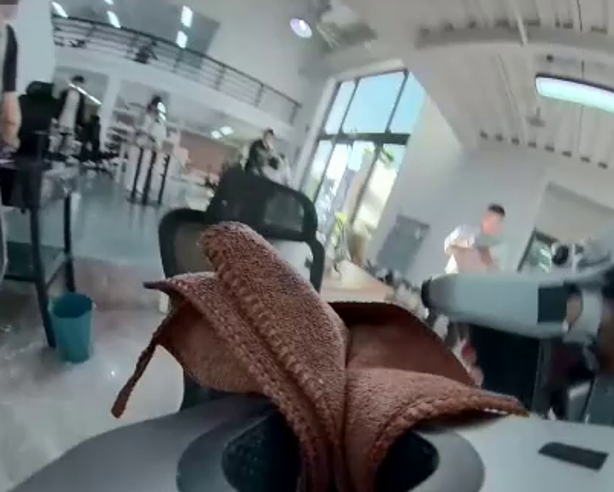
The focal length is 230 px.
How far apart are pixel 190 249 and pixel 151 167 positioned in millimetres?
3333

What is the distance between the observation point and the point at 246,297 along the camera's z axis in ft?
0.281

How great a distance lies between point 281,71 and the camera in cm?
603.1

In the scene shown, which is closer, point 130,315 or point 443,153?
point 130,315

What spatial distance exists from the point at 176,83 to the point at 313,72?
390.9 cm

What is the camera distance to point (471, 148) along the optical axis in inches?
118.88

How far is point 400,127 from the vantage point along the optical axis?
446.6cm

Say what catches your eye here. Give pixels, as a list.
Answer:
- cloth (292, 341)

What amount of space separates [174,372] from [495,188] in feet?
13.570

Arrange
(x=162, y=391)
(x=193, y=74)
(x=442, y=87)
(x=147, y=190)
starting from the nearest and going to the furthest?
(x=162, y=391) < (x=442, y=87) < (x=147, y=190) < (x=193, y=74)

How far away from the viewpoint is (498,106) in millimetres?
2025

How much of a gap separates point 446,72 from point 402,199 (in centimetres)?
221.9

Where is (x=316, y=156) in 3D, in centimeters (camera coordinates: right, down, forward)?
(26.3, -255.0, 643.9)

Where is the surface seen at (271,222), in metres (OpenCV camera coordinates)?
(-0.105, -0.070, 0.678)

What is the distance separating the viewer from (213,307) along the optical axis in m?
0.087

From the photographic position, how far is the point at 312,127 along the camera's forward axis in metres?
6.398

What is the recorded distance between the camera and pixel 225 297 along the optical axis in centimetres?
9.0

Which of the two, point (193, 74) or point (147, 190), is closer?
point (147, 190)
